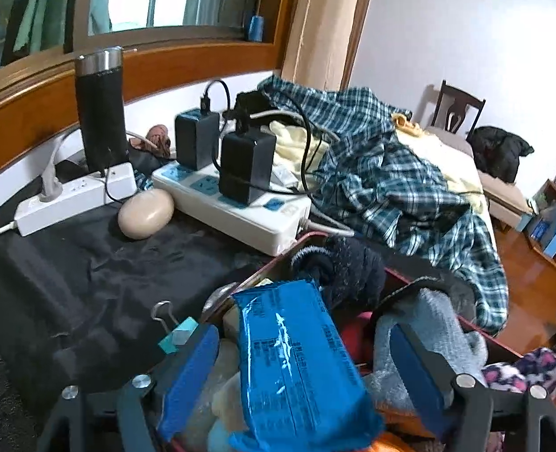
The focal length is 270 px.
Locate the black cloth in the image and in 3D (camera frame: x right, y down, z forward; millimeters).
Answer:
(78, 277), at (-198, 44, 213)

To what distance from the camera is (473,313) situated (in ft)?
0.759

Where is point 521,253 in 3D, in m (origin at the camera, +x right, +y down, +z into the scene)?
(1.966, 0.171, 1.571)

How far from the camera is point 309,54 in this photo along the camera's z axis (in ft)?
3.110

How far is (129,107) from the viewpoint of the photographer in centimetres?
50.3

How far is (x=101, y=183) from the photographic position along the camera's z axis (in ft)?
0.952

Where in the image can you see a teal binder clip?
(173,331)

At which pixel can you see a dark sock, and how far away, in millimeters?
(344, 268), 161 millimeters

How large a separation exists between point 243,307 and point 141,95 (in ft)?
1.964

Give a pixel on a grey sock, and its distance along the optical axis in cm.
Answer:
[429,331], 12.6 cm

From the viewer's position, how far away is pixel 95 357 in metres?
0.160

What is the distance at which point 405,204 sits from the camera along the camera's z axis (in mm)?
335

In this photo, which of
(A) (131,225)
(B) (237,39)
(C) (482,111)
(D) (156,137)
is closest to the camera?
(A) (131,225)

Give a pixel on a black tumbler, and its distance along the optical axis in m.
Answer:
(102, 113), 0.277 m

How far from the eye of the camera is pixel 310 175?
17.23 inches

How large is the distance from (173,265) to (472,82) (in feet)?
8.009

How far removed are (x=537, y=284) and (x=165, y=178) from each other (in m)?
2.318

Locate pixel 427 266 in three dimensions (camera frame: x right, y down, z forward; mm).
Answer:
(172, 44, 280)

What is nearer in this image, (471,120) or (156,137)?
(156,137)

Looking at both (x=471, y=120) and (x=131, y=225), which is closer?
(x=131, y=225)

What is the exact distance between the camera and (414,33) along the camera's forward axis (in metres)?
1.618

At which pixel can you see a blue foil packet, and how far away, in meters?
[300, 380], 0.085 meters

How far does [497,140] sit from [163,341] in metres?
2.397
